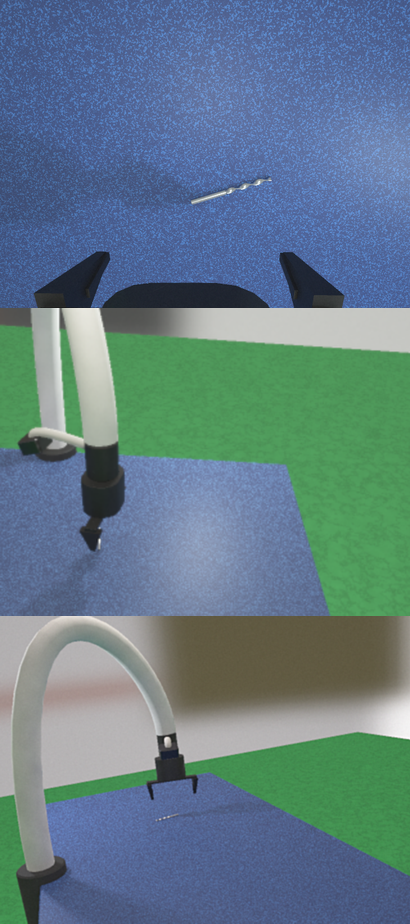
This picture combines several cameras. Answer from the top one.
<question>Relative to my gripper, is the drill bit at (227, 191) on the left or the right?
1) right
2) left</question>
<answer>1) right</answer>
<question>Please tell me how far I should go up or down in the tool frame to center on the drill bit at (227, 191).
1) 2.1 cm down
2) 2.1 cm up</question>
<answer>2) 2.1 cm up</answer>
